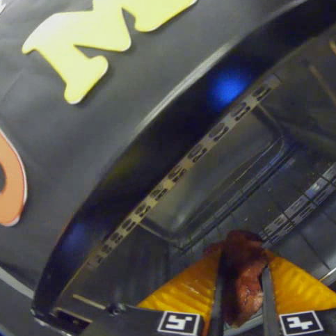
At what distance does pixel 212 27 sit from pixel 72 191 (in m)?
0.48

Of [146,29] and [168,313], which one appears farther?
[146,29]

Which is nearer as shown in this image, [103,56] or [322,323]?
[322,323]

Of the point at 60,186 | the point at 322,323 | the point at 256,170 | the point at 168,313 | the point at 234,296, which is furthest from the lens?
the point at 60,186

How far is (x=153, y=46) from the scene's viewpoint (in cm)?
38.6

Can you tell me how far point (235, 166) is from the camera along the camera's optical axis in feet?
0.92

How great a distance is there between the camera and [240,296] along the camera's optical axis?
9.0 cm

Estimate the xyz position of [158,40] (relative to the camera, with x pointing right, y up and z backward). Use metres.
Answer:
(-0.044, 0.285, -0.382)

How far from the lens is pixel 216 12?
0.35 meters

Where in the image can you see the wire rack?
[308,204]

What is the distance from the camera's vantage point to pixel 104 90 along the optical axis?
16.32 inches

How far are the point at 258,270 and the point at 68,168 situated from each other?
1.452 ft

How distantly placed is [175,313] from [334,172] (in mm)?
178

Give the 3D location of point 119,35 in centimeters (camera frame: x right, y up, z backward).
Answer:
(-13.4, 30.8, -38.8)

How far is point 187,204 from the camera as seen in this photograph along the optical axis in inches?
12.02

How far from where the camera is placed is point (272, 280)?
8.9 centimetres

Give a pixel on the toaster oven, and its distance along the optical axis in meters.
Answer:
(282, 141), 0.249 meters

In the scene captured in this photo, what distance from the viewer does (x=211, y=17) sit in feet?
1.17

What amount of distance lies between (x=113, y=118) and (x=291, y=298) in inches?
16.69
